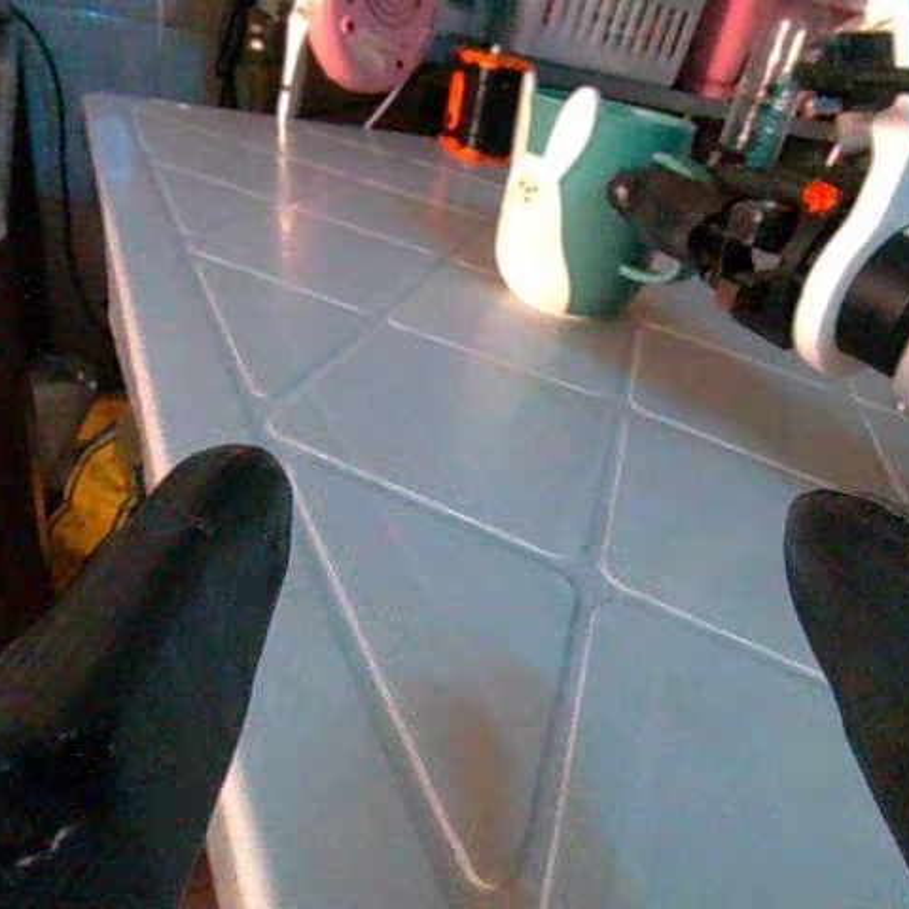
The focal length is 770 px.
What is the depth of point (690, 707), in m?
0.17
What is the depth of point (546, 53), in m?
0.76
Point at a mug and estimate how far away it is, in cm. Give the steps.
Pixel: (584, 197)
Edge pixels: (552, 314), (609, 100)
Apparent size = √((609 - 552)² + (314 - 100)²) = 221 px
Real size ≈ 9.6 cm
Distance from the camera = focal length × real size / apparent size = 770 × 9.6 / 221 = 33.4 cm
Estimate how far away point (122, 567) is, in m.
0.07
